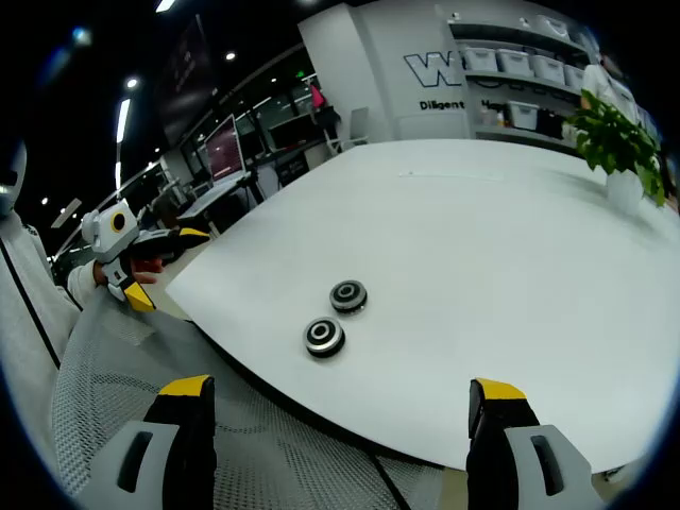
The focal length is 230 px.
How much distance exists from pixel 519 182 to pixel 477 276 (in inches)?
14.88

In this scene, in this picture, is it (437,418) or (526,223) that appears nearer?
(437,418)

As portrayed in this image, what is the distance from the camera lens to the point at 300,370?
203mm

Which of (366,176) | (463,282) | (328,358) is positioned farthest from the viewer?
(366,176)

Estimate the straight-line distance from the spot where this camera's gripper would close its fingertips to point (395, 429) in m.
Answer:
0.081

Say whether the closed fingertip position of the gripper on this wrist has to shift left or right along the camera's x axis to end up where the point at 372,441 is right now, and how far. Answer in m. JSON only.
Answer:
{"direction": "right", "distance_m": 0.020}

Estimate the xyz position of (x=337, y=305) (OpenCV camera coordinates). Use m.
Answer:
(-0.006, 0.039, 0.239)

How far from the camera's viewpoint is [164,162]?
243.4 centimetres

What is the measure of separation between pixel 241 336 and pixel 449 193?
42.8cm

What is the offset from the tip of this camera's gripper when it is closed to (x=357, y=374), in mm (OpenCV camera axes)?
(9, 34, 64)

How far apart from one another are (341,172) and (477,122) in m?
0.932

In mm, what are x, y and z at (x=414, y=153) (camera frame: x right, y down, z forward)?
(224, -361, 610)

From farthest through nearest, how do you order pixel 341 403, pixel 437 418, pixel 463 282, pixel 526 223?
pixel 526 223
pixel 463 282
pixel 341 403
pixel 437 418

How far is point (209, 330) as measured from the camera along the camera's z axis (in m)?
0.261

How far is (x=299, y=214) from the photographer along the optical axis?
438 millimetres

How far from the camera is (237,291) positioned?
12.10 inches

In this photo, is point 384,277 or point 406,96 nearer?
point 384,277

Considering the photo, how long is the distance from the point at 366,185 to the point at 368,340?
370 mm

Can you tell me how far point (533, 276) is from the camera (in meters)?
0.211

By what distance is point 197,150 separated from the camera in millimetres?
3008

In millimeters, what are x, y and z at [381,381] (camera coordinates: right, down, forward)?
(35, 100, 180)

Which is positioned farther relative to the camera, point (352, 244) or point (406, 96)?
point (406, 96)

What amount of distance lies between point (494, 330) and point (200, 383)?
241 mm

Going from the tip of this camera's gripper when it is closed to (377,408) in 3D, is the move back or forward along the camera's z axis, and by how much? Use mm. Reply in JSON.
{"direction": "forward", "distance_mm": 37}

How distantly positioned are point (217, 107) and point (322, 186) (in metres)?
4.115

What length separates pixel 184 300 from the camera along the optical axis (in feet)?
1.058

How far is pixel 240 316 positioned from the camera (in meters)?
0.271
